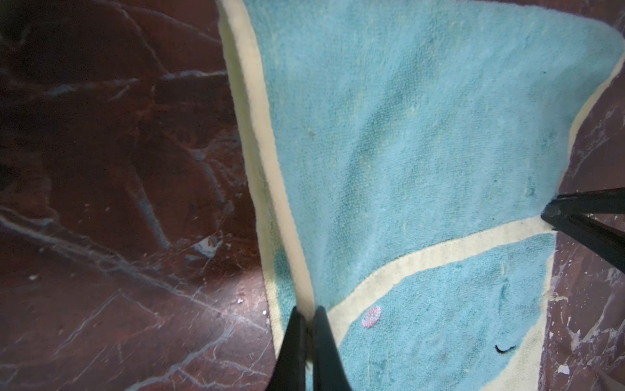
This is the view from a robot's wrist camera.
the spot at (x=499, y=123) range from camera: 0.133 metres.
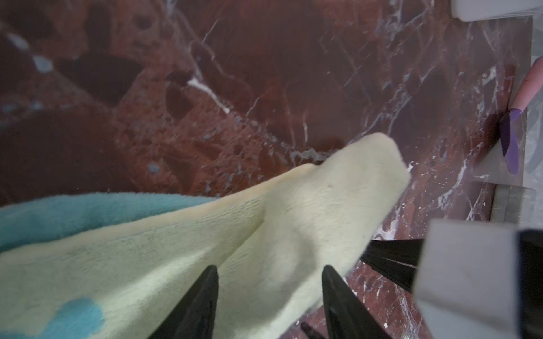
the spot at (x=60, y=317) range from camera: 0.090 metres.
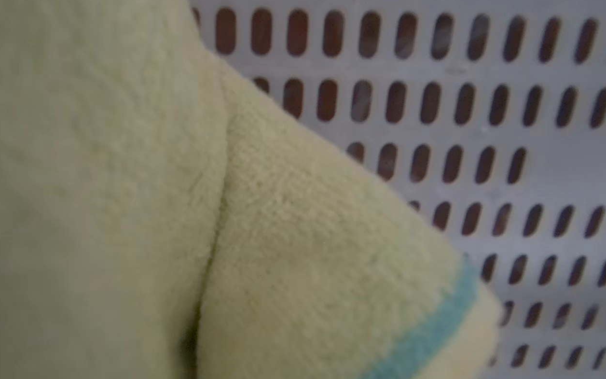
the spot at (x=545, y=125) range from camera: 0.137 metres.
